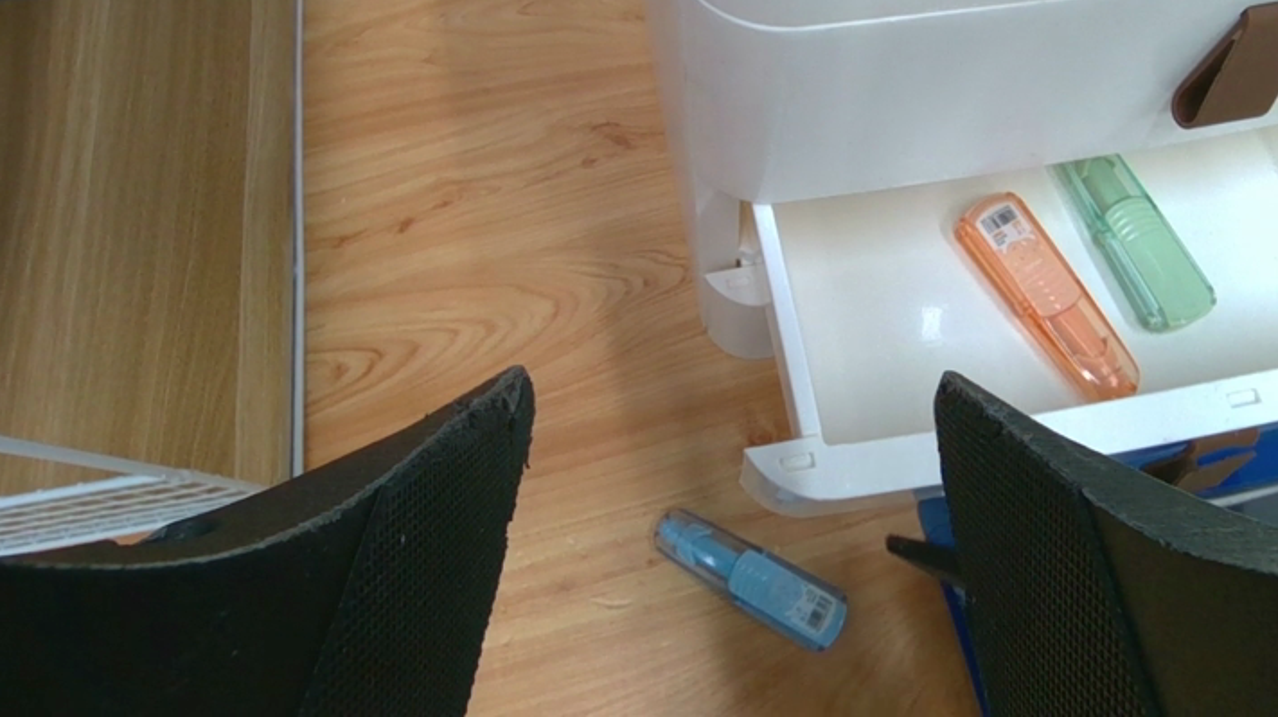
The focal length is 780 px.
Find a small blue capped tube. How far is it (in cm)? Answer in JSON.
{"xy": [750, 581], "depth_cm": 31.6}
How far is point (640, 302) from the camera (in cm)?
37.3
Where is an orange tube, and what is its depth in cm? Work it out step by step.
Position in the image: (1047, 295)
Edge pixels: (1021, 323), (1080, 279)
Size in pixels = sqrt((1080 - 1021)**2 + (323 - 279)**2) = 74 px
Real size ~ 2.6 cm
Depth = focal length * real size / size in pixels = 780 * 2.6 / 74 = 27.4 cm
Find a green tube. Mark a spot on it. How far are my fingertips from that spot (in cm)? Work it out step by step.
Where the fingertips would meet: pixel (731, 389), depth ~ 14.9 cm
Green tube: pixel (1135, 241), depth ~ 28.1 cm
Forward = object depth - fingertip depth = 28.1 - 14.9 = 13.2 cm
Right of the fingertips ~ 14.6 cm
Down from the fingertips ~ -3.7 cm
Distance = sqrt(forward**2 + right**2 + down**2) = sqrt(13.2**2 + 14.6**2 + (-3.7)**2) = 20.0 cm
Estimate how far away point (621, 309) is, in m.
0.372
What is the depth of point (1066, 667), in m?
0.088
